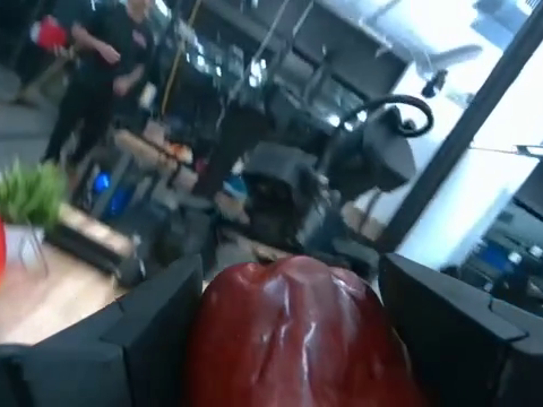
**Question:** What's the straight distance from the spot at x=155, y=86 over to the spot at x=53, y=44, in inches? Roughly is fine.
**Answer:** That's roughly 43 in.

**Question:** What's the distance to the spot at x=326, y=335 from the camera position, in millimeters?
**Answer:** 78 mm from the camera.

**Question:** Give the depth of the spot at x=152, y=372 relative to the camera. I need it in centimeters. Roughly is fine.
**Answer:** I'd say 7 cm.

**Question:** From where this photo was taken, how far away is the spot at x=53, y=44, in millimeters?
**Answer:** The camera is 3721 mm from the spot at x=53, y=44.

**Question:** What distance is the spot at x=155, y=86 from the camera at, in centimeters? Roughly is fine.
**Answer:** Roughly 403 cm.

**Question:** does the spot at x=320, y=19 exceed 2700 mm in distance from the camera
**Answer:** yes

